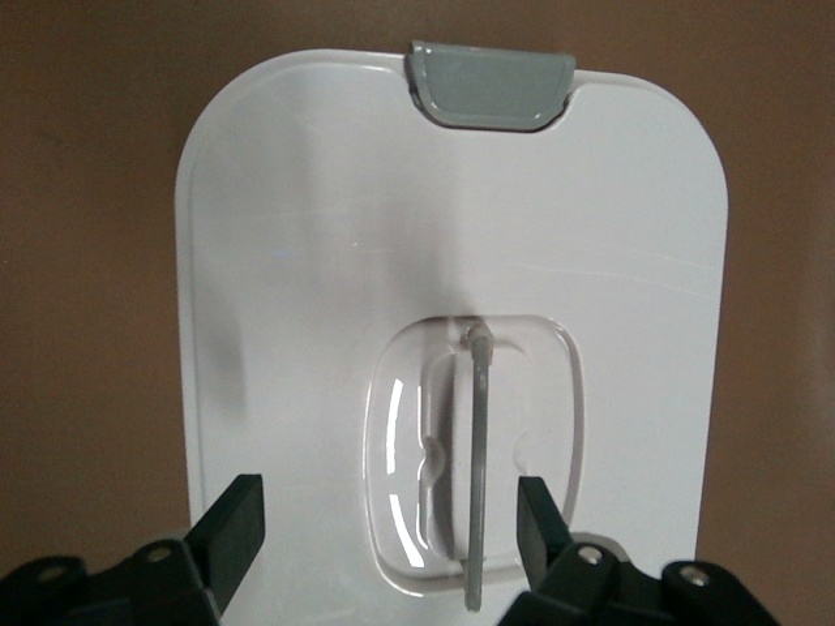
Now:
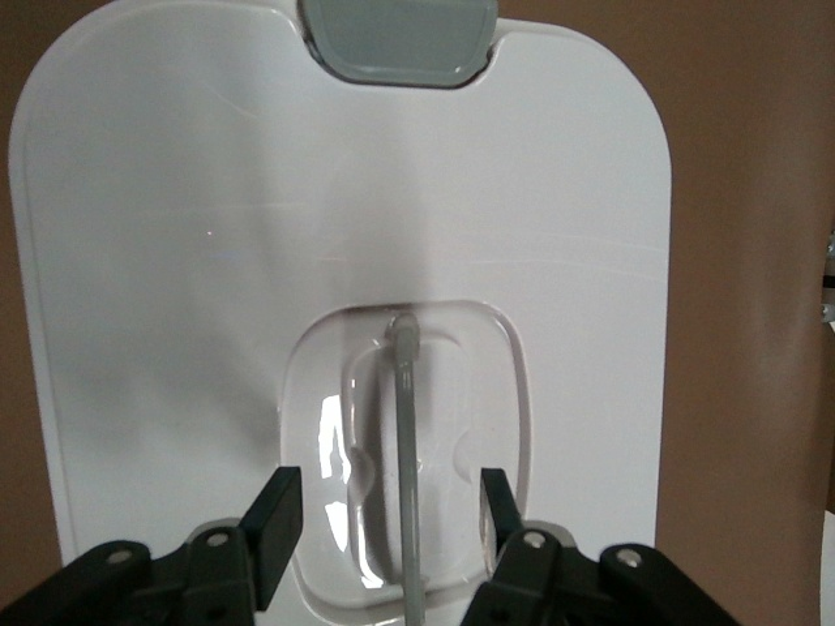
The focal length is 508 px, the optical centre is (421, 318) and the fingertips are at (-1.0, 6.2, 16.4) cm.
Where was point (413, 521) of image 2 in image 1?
[479, 506]
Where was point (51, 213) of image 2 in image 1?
[205, 234]
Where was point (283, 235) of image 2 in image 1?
[380, 255]
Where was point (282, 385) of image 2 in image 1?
[372, 380]
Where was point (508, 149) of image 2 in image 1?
[577, 183]
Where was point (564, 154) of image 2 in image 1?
[627, 188]
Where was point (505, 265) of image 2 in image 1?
[569, 285]
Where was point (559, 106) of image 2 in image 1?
[625, 146]
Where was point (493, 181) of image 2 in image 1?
[563, 211]
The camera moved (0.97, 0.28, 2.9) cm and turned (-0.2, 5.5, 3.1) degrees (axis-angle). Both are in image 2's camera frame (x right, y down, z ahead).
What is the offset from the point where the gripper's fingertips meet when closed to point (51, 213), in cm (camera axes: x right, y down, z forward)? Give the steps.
In image 1: (205, 234)
Lens distortion: small
With the camera's turn undone = (205, 234) rotated by (0.2, -5.5, -3.1) degrees = (140, 242)
Shift in x = 140 - 51 = 89 px
Pixels from centre = 140 - 421 = -281 px
Depth = (focal length · move right - pixels from centre · move ahead) / shift = (508 · 0.97 - (-281) · 2.9) / 89 = (492.76 - (-814.9)) / 89 = 1307.66 / 89 = 14.7 cm
Right of the camera ≈ -10.9 cm
Down from the camera ≈ -3.1 cm
From the fingertips = (right, down, depth) - fingertips = (-10.9, -3.1, 14.7) - (-1.0, 6.2, 16.4) = (-9.9, -9.3, -1.7) cm
Would closing now pinch that exact spot? no
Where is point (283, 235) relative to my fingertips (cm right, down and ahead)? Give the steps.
In image 1: (380, 255)
Lens distortion: small
With the camera's turn undone = (380, 255) rotated by (0.2, -5.5, -3.1) degrees = (327, 256)
Shift in x = 327 - 283 = 44 px
Pixels from centre = 327 - 421 = -94 px
Depth = (focal length · move right - pixels from centre · move ahead) / shift = (508 · 0.97 - (-94) · 2.9) / 44 = (492.76 - (-272.6)) / 44 = 765.36 / 44 = 17.4 cm
Right of the camera = (x - centre x) · depth / focal length = (283 - 421) · 17.4 / 508 = -4.7 cm
Down from the camera = (y - centre y) · depth / focal length = (235 - 318) · 17.4 / 508 = -2.8 cm
From the fingertips = (right, down, depth) - fingertips = (-4.7, -2.8, 17.4) - (-1.0, 6.2, 16.4) = (-3.7, -9.0, 1.0) cm
Would closing now pinch that exact spot? no
